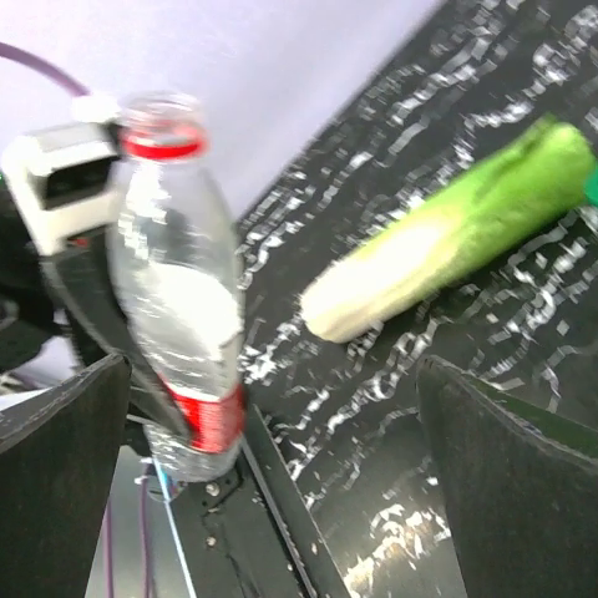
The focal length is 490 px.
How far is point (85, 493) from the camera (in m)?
0.112
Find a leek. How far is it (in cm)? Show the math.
Location: (513, 192)
Endpoints: (312, 331), (587, 142)
Span in the image = √((587 − 312)² + (331 − 142)²) = 334 px
True span ≈ 29.4 cm
Depth = focal length × true span ÷ span in the image = 490 × 29.4 ÷ 334 = 43.1 cm
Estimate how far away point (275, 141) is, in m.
0.751
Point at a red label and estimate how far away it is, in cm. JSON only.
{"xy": [214, 417], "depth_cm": 25.6}
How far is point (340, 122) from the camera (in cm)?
70.7
